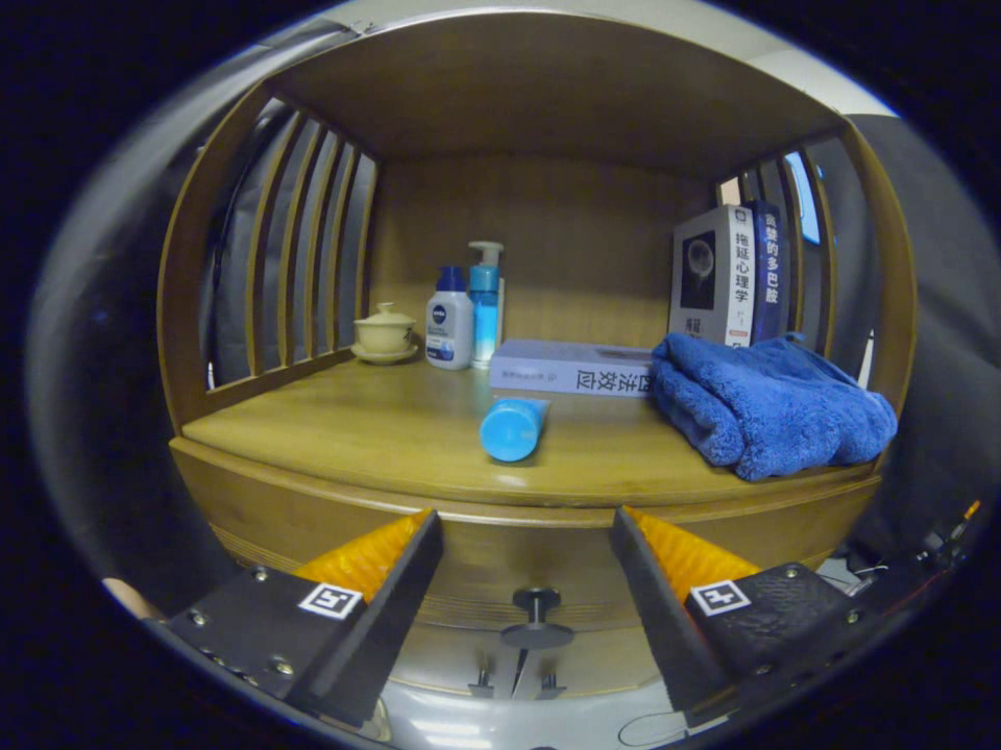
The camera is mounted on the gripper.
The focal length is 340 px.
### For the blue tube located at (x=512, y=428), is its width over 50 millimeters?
No

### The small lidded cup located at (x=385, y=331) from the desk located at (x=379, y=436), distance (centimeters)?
22.8 centimeters

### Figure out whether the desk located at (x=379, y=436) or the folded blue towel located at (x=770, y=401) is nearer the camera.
The folded blue towel

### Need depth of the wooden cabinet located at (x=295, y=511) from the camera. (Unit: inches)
5.7 inches

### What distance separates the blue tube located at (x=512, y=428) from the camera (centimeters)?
17.7 centimeters

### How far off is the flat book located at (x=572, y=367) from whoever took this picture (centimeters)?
32.5 centimeters

